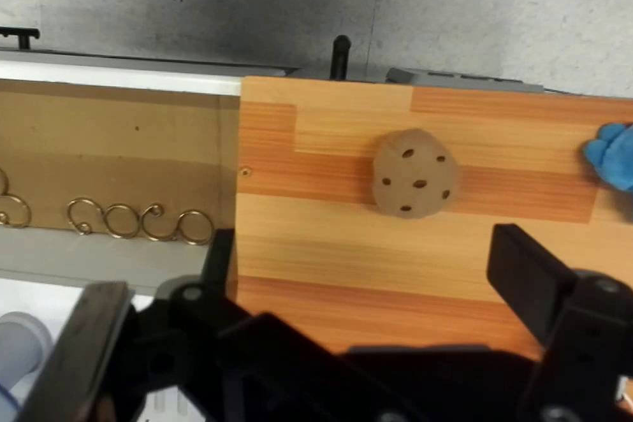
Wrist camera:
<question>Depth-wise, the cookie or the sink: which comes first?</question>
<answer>Looks like the cookie.</answer>
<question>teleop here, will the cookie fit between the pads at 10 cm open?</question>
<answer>yes</answer>
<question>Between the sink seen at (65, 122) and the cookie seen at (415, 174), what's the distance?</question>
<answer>Approximately 30.6 cm.</answer>
